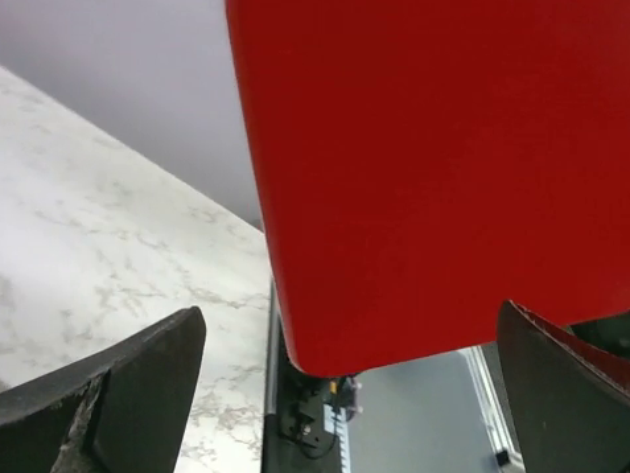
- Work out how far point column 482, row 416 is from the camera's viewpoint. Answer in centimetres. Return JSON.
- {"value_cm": 97}
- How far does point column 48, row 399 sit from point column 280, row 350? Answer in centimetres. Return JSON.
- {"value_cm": 61}
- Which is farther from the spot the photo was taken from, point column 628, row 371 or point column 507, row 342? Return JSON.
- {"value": "point column 507, row 342"}
